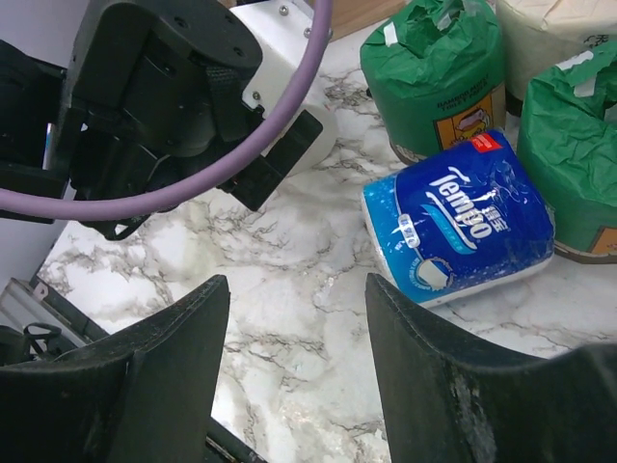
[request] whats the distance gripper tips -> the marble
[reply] 24.6cm
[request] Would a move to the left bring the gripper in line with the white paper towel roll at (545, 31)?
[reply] no
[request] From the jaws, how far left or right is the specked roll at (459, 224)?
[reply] right by 10.4cm
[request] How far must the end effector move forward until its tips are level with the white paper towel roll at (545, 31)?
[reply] 19.6cm
